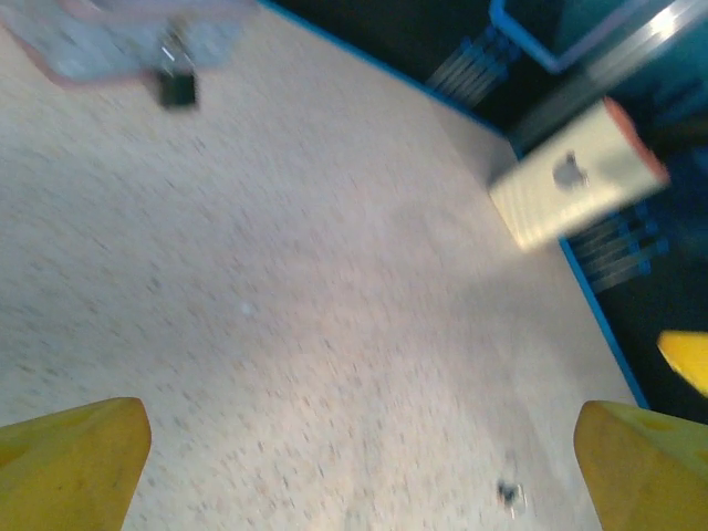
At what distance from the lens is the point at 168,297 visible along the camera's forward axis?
0.28m

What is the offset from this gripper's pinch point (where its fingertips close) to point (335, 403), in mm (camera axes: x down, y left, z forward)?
(69, 15, 229)

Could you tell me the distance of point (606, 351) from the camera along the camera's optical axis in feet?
2.26

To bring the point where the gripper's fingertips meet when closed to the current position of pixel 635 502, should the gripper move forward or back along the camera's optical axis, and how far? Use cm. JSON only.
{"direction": "back", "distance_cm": 1.9}

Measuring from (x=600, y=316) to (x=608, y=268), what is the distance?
9.6cm

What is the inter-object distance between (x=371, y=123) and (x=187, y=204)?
31.3 cm

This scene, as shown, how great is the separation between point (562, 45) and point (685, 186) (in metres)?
0.32

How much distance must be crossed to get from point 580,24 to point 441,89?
251 mm

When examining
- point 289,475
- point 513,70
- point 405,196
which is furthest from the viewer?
point 513,70

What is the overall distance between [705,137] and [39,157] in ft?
2.35

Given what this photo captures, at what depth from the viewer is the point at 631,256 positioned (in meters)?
0.76

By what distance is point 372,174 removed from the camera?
50.5 cm

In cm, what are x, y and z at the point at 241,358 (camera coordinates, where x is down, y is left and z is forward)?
(6.4, 7.6, 29.2)

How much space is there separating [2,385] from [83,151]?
0.16 m

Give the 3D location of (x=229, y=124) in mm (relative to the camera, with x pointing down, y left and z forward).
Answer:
(-129, 114, 395)

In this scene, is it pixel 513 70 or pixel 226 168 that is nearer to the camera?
pixel 226 168

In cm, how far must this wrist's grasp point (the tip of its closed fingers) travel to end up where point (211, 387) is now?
20.3

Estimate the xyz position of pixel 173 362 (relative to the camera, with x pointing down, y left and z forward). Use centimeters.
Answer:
(6.0, 11.1, 26.3)

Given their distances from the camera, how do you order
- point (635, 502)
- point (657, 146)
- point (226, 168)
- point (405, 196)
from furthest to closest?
point (657, 146) → point (405, 196) → point (226, 168) → point (635, 502)

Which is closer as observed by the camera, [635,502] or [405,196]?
[635,502]

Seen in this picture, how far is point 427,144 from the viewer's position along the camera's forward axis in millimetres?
639

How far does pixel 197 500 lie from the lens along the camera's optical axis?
0.23 m

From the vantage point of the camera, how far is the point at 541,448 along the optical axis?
1.494 ft

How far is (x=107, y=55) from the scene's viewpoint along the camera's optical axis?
0.31m

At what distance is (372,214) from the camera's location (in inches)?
18.38

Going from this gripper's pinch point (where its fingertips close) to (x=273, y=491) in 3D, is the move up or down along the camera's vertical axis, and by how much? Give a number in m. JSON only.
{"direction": "down", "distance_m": 0.105}

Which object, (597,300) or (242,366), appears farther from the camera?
(597,300)
